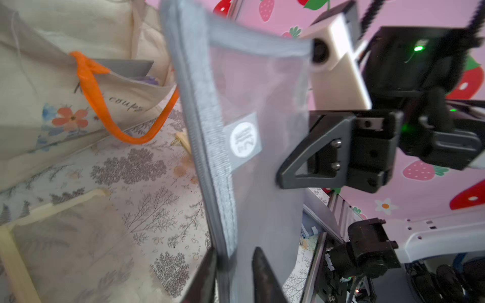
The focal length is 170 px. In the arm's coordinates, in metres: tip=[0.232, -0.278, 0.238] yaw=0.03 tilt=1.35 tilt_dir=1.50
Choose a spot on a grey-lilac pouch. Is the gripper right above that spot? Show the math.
Grey-lilac pouch: pixel (241, 70)
Going straight down, the gripper lands at: (237, 253)
Gap right in the picture ≈ -0.030 m (measured in the arm's xy plane; from this camera angle, the point appears right of the landing spot)
Gap up in the picture ≈ 0.052 m
Picture right, in the arm's axes = (cos(yaw), sin(yaw)) = (cos(0.03), sin(0.03)) = (1.000, 0.030)
Picture up, in the arm's axes = (-sin(yaw), cos(yaw)) = (-0.030, 1.000)
Move = gap right · picture right + gap up · picture up = -0.030 · (1.000, 0.030) + 0.052 · (-0.030, 1.000) = (-0.032, 0.051) m
Goal = tip + move = (0.232, -0.278) + (-0.032, 0.051) = (0.200, -0.227) m
Length of the move = √((-0.032)² + 0.051²) = 0.060 m
Lined up (within 0.02 m)? 0.060 ≥ 0.02, so no
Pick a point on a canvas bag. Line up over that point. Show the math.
Canvas bag: pixel (48, 117)
Going straight down, the gripper lands at: (237, 253)
Gap right in the picture ≈ -0.223 m
Gap up in the picture ≈ 0.164 m
Picture right, in the arm's axes = (cos(yaw), sin(yaw)) = (cos(0.03), sin(0.03)) = (1.000, 0.030)
Picture up, in the arm's axes = (-sin(yaw), cos(yaw)) = (-0.030, 1.000)
Move = gap right · picture right + gap up · picture up = -0.223 · (1.000, 0.030) + 0.164 · (-0.030, 1.000) = (-0.228, 0.157) m
Goal = tip + move = (0.232, -0.278) + (-0.228, 0.157) = (0.004, -0.121) m
Length of the move = √((-0.228)² + 0.157²) = 0.277 m
Lined up to begin with (within 0.02 m)? 0.277 ≥ 0.02, so no
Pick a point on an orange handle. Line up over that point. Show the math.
Orange handle: pixel (90, 67)
Going straight down, the gripper lands at: (237, 253)
Gap right in the picture ≈ -0.163 m
Gap up in the picture ≈ 0.157 m
Picture right, in the arm's axes = (cos(yaw), sin(yaw)) = (cos(0.03), sin(0.03)) = (1.000, 0.030)
Picture up, in the arm's axes = (-sin(yaw), cos(yaw)) = (-0.030, 1.000)
Move = gap right · picture right + gap up · picture up = -0.163 · (1.000, 0.030) + 0.157 · (-0.030, 1.000) = (-0.168, 0.152) m
Goal = tip + move = (0.232, -0.278) + (-0.168, 0.152) = (0.064, -0.126) m
Length of the move = √((-0.168)² + 0.152²) = 0.227 m
Lined up to begin with (within 0.02 m)? 0.227 ≥ 0.02, so no
